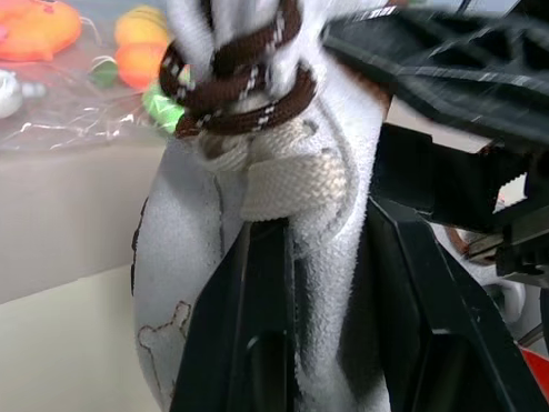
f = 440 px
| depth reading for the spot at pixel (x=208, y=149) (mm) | 84 |
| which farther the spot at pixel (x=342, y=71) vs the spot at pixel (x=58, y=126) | spot at pixel (x=58, y=126) |
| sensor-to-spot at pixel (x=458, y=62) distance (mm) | 81 |
